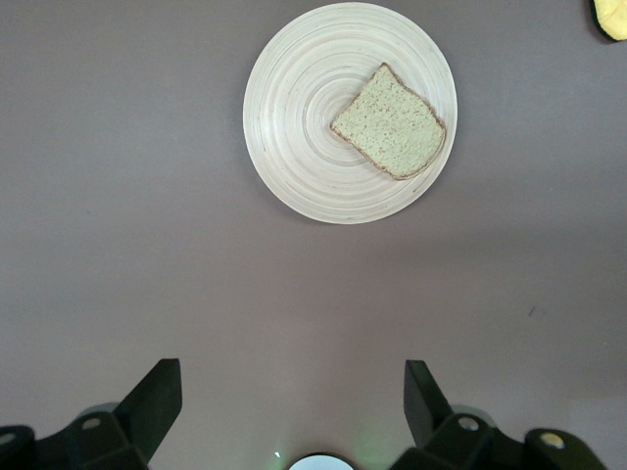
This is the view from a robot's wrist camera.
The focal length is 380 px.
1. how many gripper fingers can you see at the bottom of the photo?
two of them
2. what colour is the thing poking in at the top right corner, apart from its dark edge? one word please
yellow
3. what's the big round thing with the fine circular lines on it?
it's a plate.
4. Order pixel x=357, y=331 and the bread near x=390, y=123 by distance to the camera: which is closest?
the bread near x=390, y=123
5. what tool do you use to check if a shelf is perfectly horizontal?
a spirit level
